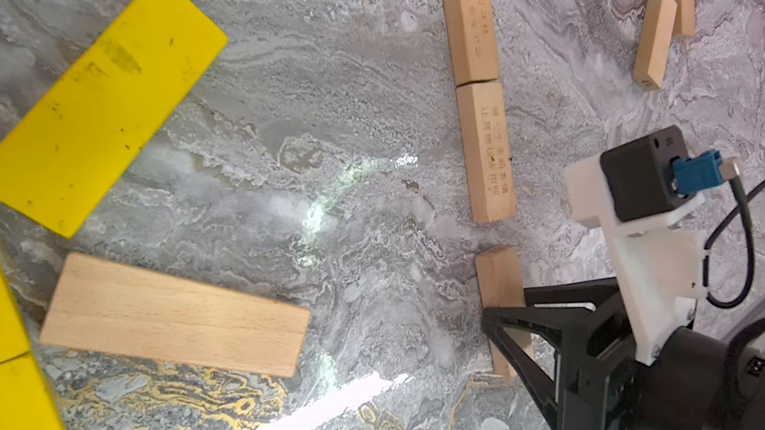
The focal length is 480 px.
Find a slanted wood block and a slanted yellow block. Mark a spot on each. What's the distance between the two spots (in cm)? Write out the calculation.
Slanted wood block: at (176, 313), depth ~ 18.0 cm
Slanted yellow block: at (95, 104), depth ~ 16.2 cm
Difference in the image plane ~ 7.1 cm
Depth difference = 18.0 - 16.2 = 1.8 cm
Distance = sqrt(difference in the image plane**2 + depth difference**2) = sqrt(7.1**2 + 1.8**2) = 7.3 cm
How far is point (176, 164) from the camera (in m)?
0.191
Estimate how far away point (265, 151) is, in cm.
21.3
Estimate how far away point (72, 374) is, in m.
0.173
